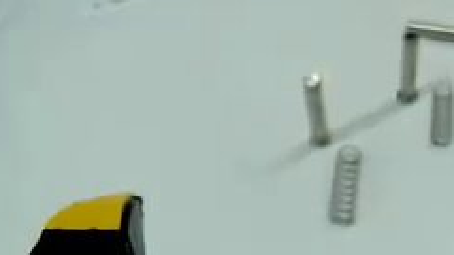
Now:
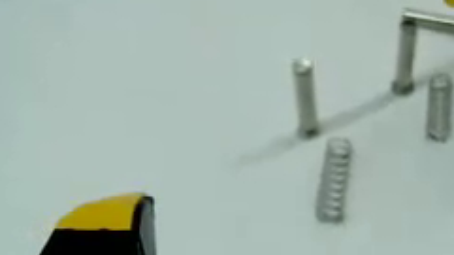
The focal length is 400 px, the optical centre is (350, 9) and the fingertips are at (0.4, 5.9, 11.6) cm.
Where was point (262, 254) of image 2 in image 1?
out of view
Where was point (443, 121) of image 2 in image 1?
[446, 127]
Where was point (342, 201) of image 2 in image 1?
[353, 205]
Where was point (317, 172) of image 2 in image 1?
[329, 179]
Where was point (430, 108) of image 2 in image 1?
[434, 115]
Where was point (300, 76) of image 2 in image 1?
[310, 90]
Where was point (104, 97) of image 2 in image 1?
[123, 114]
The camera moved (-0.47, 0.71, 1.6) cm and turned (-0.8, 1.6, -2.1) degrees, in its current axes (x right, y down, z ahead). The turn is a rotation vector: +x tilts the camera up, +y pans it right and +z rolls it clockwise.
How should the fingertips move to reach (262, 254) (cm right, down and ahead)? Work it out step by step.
Match in image 1: out of view, so can't triangulate
Estimated depth ≈ 18.1 cm
Right of the camera ≈ -4.7 cm
Down from the camera ≈ 13.0 cm
From the fingertips = (right, down, depth) - fingertips = (-4.7, 13.0, 18.1) - (0.4, 5.9, 11.6) = (-5.1, 7.1, 6.5) cm
If I closed now, would that point be between the fingertips? no
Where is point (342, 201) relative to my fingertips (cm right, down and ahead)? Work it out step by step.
Match in image 1: (353, 205)
Lens distortion: too large to triangulate
Estimated depth ≈ 21.1 cm
Right of the camera ≈ -0.5 cm
Down from the camera ≈ 11.0 cm
From the fingertips = (right, down, depth) - fingertips = (-0.5, 11.0, 21.1) - (0.4, 5.9, 11.6) = (-0.9, 5.1, 9.5) cm
If I closed now, would that point be between the fingertips? no
